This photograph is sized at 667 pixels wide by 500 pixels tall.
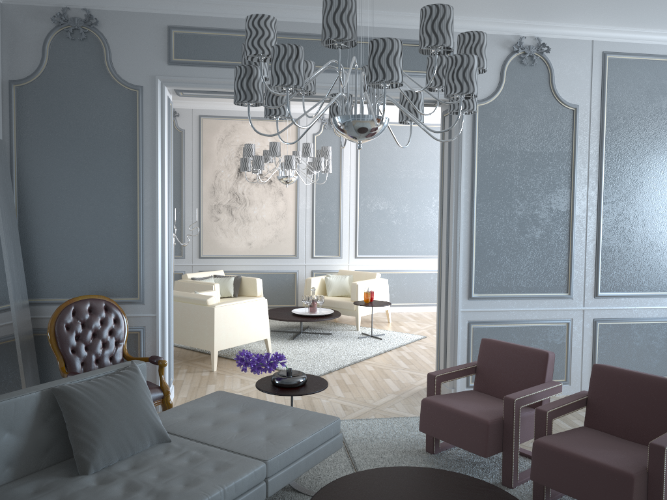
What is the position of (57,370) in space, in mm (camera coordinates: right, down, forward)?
(-1819, 863, 3809)

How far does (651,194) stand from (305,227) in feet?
14.1

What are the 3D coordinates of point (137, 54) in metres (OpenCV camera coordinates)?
(-1.28, -1.22, 3.79)

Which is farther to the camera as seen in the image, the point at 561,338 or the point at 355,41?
the point at 561,338

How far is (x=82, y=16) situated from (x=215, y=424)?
2.73 metres

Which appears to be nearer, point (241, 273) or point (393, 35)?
point (393, 35)

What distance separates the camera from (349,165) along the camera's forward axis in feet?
25.3

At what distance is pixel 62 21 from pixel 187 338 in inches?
107

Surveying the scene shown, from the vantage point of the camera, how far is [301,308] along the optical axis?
6.57m

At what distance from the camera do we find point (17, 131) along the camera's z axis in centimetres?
370

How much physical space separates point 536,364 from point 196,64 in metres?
2.83

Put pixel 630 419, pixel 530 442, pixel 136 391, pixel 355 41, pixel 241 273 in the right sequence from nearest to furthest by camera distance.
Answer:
pixel 355 41
pixel 136 391
pixel 630 419
pixel 530 442
pixel 241 273

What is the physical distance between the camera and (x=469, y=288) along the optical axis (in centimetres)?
421

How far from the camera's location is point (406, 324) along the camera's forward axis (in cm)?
707

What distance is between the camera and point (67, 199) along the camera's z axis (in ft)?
12.3

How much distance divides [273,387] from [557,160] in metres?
2.66

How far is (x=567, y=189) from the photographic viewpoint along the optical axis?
14.1 ft

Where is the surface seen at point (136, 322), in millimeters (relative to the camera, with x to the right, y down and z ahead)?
(-1321, 555, 3872)

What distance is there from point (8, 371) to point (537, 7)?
157 inches

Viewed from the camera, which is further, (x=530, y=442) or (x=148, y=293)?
(x=148, y=293)

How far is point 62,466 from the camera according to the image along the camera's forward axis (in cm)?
224

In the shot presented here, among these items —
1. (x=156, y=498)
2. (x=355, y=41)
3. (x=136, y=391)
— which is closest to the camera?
(x=355, y=41)

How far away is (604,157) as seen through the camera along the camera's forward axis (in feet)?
14.2
